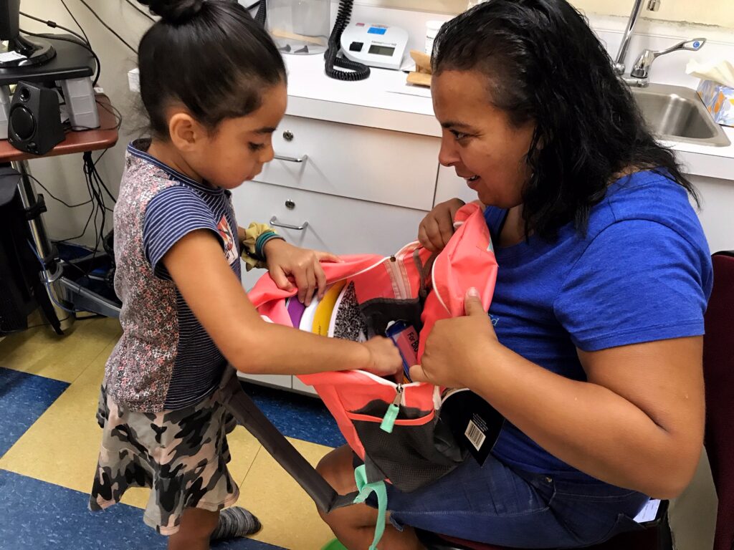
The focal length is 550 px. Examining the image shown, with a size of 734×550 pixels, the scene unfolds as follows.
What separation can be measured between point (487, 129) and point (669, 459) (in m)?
0.45

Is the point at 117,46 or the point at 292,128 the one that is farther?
the point at 117,46

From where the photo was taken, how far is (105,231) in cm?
236

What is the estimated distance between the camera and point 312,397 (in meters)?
1.82

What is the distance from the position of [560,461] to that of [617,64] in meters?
1.23

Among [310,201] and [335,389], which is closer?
[335,389]

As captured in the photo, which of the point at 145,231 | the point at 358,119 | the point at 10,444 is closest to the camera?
the point at 145,231

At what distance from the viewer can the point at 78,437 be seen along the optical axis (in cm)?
167

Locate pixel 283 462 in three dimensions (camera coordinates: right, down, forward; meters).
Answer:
(-0.15, 0.33, 0.99)

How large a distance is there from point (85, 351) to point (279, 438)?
128cm

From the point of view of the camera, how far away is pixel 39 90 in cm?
136

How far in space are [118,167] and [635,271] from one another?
6.79 feet

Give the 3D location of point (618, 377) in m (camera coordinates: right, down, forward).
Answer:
(0.29, 0.12, 0.64)

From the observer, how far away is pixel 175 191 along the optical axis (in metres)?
0.77

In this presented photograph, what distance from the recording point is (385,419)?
778mm

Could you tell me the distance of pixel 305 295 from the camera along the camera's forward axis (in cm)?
94

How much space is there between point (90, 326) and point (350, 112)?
54.6 inches

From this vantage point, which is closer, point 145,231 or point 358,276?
point 145,231

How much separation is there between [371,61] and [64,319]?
1427mm

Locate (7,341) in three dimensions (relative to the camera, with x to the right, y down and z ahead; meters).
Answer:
(-1.29, 0.24, 1.99)

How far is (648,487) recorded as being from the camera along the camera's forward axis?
0.65 meters

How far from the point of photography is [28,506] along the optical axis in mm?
1475

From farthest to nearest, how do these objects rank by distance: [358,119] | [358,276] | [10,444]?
1. [10,444]
2. [358,119]
3. [358,276]
